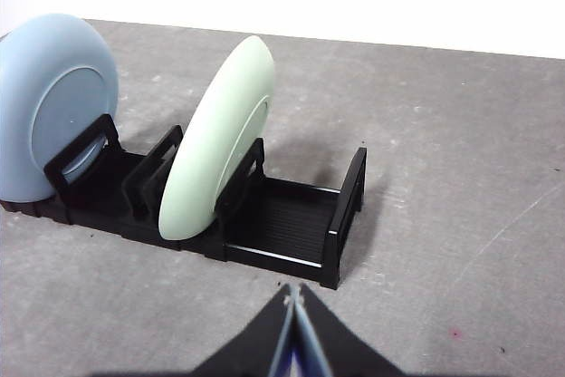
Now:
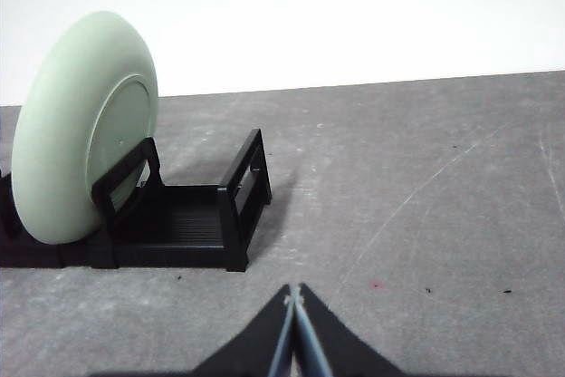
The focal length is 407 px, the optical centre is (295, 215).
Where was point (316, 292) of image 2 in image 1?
[400, 328]
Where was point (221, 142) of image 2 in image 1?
[314, 116]
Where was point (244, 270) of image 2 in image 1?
[335, 288]
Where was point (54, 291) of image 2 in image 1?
[175, 275]
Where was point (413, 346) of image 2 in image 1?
out of view
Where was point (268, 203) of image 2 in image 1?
[359, 210]
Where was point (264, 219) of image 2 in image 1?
[355, 230]
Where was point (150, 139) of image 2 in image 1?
[260, 138]
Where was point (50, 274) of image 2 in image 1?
[169, 255]
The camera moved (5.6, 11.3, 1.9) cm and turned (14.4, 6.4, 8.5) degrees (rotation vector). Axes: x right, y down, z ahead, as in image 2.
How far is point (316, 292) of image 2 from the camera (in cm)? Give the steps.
Same point in image 1: (400, 328)
Lens distortion: small
With the camera's turn undone = (400, 328) rotated by (-14.4, -6.4, -8.5) degrees = (385, 428)
Disparity in y = 428 − 292 = 136 px
Pixels from centre = 428 − 215 = 213 px
Depth = (focal length × move down − pixels from centre × move ahead) / disparity = (407 × 11.3 − 213 × 1.9) / 136 = (4599.1 − 404.7) / 136 = 4194.4 / 136 = 30.8 cm
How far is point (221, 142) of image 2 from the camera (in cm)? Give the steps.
Same point in image 1: (314, 116)
Lens distortion: small
With the camera's turn undone = (314, 116) rotated by (-14.4, -6.4, -8.5) degrees = (262, 221)
Disparity in y = 221 − 142 = 79 px
Pixels from centre = 221 − 215 = 6 px
Depth = (focal length × move down − pixels from centre × move ahead) / disparity = (407 × 11.3 − 6 × 1.9) / 79 = (4599.1 − 11.4) / 79 = 4587.7 / 79 = 58.1 cm
